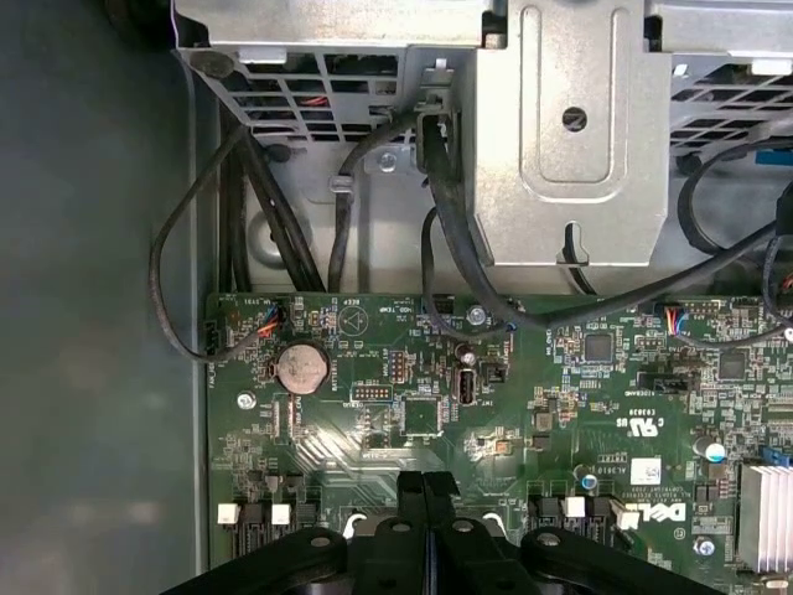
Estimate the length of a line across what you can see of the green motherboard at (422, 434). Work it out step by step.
Physical size ~ 23.9 cm
Edges: (209, 423), (779, 453)
Apparent size = sqrt((779 - 209)**2 + (453 - 423)**2) = 571 px
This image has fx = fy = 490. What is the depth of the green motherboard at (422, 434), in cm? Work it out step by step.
Depth = focal length * physical size / apparent size = 490 * 23.9 / 571 = 20.5 cm
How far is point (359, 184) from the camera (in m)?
0.215
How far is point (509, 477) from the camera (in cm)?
20.8
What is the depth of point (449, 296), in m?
0.203
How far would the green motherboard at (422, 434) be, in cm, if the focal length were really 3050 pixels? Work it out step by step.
Depth = focal length * physical size / apparent size = 3050 * 23.9 / 571 = 127.7 cm
